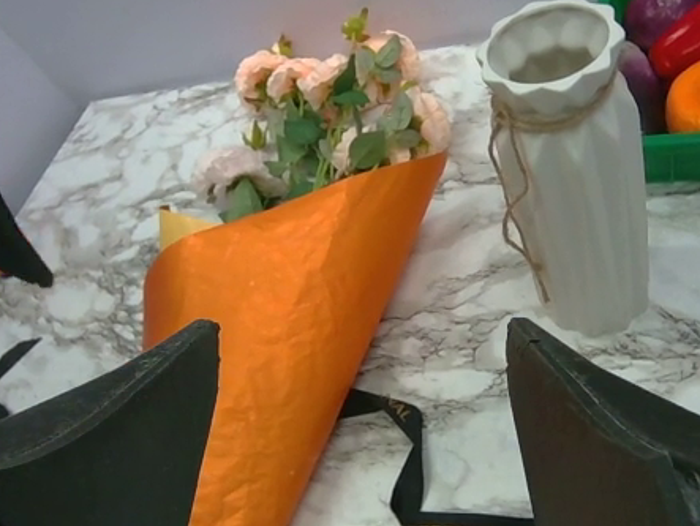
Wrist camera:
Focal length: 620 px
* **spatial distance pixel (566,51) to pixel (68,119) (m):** 0.886
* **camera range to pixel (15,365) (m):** 0.699
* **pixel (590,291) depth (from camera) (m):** 0.403
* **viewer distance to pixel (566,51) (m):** 0.322
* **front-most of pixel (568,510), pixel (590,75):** pixel (568,510)
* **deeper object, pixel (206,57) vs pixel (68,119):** pixel (68,119)
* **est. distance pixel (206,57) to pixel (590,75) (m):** 0.681
